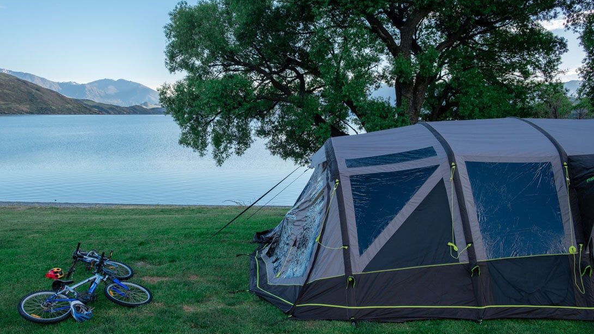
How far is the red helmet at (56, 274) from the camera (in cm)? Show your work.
Edges: (45, 276), (64, 273)
Physical size ≈ 28.2 cm
Size in the image = √((64 − 45)² + (276 − 273)²) = 19 px
Focal length ≈ 410 px
Depth = focal length × physical size ÷ size in the image = 410 × 28.2 ÷ 19 = 608.5 cm
